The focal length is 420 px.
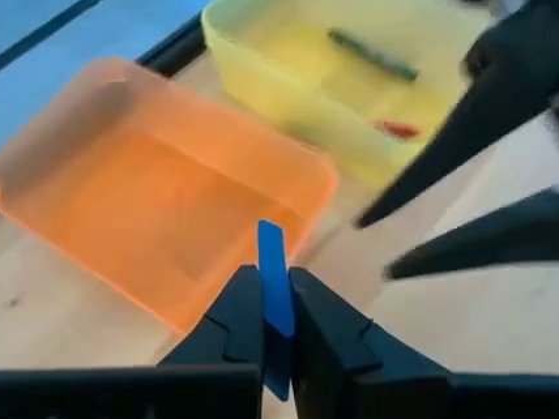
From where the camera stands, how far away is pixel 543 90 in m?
0.133

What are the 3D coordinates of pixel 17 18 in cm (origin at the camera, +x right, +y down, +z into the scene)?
(-88.1, -64.2, 134.9)

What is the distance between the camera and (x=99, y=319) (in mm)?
268

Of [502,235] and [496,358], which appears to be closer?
[502,235]

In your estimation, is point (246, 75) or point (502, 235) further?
point (246, 75)

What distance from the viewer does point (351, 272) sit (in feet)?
0.960

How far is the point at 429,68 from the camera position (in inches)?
14.17

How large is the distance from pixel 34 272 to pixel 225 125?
0.168 metres

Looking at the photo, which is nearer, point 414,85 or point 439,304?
point 439,304

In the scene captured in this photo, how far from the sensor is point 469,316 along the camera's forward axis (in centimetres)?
28.3

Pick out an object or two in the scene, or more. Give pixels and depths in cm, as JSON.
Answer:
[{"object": "small blue eraser", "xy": [272, 272], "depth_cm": 9.7}, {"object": "orange bin", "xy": [154, 201], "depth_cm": 31.0}, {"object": "green crayon", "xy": [375, 56], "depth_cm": 37.3}]

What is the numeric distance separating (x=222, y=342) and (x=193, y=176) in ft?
0.869

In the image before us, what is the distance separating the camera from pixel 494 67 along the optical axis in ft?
0.450

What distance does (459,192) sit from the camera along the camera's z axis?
0.324 metres

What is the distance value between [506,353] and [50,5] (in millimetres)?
1641

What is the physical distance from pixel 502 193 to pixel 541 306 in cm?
8.3

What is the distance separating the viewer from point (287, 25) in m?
0.392

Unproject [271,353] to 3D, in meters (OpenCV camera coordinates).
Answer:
(-0.002, 0.028, 0.081)
